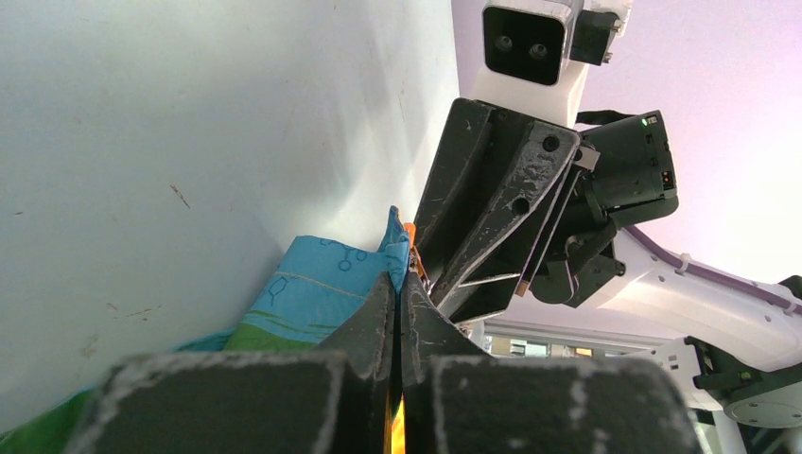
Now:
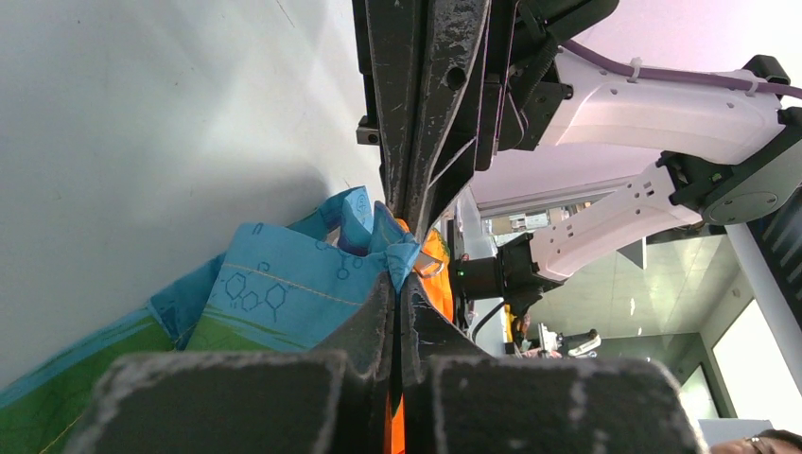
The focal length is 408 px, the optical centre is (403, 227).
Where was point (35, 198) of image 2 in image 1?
[218, 204]
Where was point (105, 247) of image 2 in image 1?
[241, 260]
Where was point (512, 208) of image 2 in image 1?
[514, 332]
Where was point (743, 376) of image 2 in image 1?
out of view
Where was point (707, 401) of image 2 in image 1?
out of view
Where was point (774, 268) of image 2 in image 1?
out of view
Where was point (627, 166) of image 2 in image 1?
[636, 325]
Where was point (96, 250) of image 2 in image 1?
[236, 261]
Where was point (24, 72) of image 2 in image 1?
[247, 108]
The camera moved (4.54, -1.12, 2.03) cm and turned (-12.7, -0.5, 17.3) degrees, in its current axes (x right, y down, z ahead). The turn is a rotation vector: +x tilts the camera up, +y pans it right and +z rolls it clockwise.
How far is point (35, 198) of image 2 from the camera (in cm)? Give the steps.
In image 1: (218, 204)
Lens distortion: small
With the camera's turn undone = (218, 204) rotated by (12.7, 0.5, -17.3) degrees = (206, 170)
Parallax in x = 206 - 35 = 171 px
Pixels from centre = 206 - 403 = -197 px
Depth = (focal length × move right - pixels from centre × move ahead) / parallax = (408 × 4.54 - (-197) × 2.03) / 171 = (1852.32 - (-399.91)) / 171 = 2252.23 / 171 = 13.2 cm
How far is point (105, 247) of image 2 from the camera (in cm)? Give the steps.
In image 1: (241, 260)
Lens distortion: small
With the camera's turn undone = (241, 260) rotated by (12.7, 0.5, -17.3) degrees = (250, 217)
Parallax in x = 250 - 105 = 145 px
Pixels from centre = 250 - 403 = -153 px
Depth = (focal length × move right - pixels from centre × move ahead) / parallax = (408 × 4.54 - (-153) × 2.03) / 145 = (1852.32 - (-310.59)) / 145 = 2162.91 / 145 = 14.9 cm
